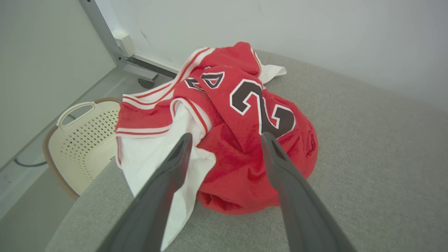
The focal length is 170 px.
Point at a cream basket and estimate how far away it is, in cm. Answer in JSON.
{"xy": [81, 139], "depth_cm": 54.7}
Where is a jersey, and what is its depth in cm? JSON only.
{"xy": [245, 157], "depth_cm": 18.2}
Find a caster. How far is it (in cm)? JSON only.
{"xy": [145, 83], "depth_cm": 75.3}
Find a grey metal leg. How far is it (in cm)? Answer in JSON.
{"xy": [104, 35], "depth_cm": 63.3}
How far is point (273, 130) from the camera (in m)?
0.179
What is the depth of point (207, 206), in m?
0.159
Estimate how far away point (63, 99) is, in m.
0.598
